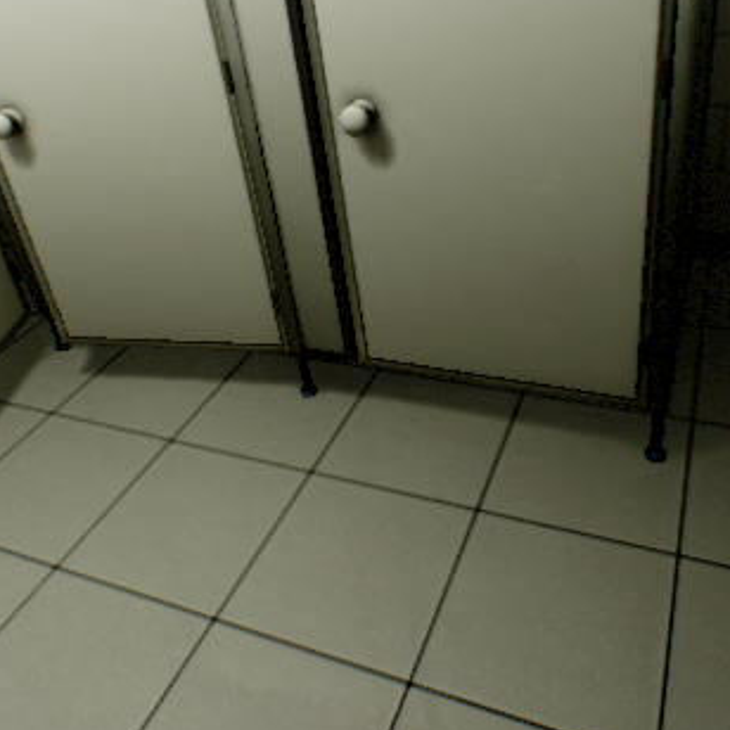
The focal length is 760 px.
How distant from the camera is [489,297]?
202 centimetres

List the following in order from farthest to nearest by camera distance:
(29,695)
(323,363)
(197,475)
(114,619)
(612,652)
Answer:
(323,363), (197,475), (114,619), (29,695), (612,652)

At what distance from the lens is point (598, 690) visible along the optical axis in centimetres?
164

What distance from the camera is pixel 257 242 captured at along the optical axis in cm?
223

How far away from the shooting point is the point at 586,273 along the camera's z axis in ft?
6.08

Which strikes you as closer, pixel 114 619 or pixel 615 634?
pixel 615 634

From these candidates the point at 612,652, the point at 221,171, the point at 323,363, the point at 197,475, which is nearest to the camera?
the point at 612,652

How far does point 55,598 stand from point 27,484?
1.60 ft

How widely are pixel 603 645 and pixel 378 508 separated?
664 millimetres

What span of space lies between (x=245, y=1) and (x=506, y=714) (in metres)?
1.71

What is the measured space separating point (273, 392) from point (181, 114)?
97 cm

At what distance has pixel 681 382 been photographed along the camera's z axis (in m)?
2.35

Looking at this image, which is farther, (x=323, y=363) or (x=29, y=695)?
(x=323, y=363)

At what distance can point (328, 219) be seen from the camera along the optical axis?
81.5 inches

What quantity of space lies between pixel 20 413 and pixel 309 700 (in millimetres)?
1537

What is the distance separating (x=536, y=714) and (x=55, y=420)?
1786mm

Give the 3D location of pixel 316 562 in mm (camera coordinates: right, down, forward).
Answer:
(-118, 484, 2005)

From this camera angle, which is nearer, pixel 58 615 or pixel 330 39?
pixel 330 39

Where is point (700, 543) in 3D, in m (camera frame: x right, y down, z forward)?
(0.82, 0.42, 1.88)

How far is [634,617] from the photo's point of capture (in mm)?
1759

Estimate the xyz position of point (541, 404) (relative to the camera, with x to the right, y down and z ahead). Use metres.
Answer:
(0.55, 0.11, 2.36)

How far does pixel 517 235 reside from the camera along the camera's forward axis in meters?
1.87

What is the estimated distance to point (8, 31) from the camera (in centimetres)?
200
